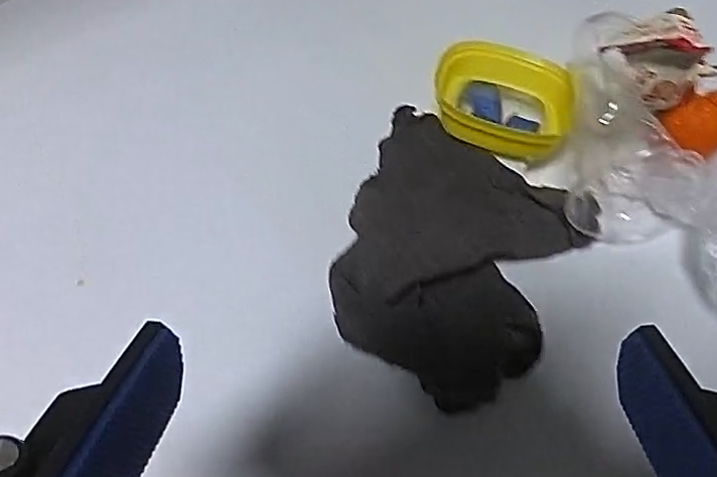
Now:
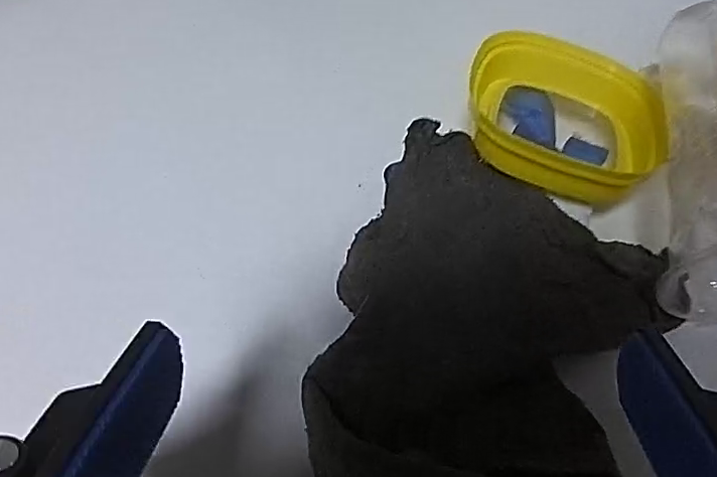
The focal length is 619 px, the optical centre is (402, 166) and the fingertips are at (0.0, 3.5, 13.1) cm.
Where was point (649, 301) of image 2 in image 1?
[565, 224]
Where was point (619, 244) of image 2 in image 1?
[545, 187]
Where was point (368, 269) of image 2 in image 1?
[368, 208]
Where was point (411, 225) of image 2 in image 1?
[397, 180]
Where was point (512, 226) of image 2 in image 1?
[469, 178]
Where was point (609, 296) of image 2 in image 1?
[539, 222]
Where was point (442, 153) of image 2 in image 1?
[418, 129]
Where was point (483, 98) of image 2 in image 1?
[447, 90]
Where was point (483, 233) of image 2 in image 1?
[449, 183]
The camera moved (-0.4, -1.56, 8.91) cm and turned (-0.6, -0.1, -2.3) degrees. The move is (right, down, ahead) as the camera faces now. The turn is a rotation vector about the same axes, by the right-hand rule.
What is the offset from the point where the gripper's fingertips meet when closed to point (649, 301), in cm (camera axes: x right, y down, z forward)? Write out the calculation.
Same point in image 1: (565, 224)
Lens distortion: too large to triangulate
Estimated depth: about 18.0 cm
Right of the camera: about 7.7 cm
Down from the camera: about 4.2 cm
Offset = (right, down, depth) - fingertips = (7.7, 4.2, 18.0) - (0.0, 3.5, 13.1) = (7.7, 0.7, 4.9) cm
Is that point where the fingertips would close? no
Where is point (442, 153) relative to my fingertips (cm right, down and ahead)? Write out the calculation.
Same point in image 1: (418, 129)
Lens distortion: small
Corrected for the turn = (418, 129) rotated by (0.6, 0.1, 2.3) degrees = (421, 123)
Disparity in y = 123 - 153 = -30 px
Pixels from centre = 123 - 166 = -43 px
Depth = (focal length * move down - pixels from centre * move ahead) / disparity = (619 * (-1.56) - (-43) * 8.91) / (-30) = (-965.64 - (-383.13)) / (-30) = -582.51 / (-30) = 19.4 cm
Right of the camera = (x - centre x) * depth / focal length = (442 - 402) * 19.4 / 619 = 1.3 cm
Down from the camera = (y - centre y) * depth / focal length = (153 - 166) * 19.4 / 619 = -0.4 cm
Offset = (right, down, depth) - fingertips = (1.3, -0.4, 19.4) - (0.0, 3.5, 13.1) = (1.3, -3.9, 6.3) cm
Is that point where the fingertips would close? no
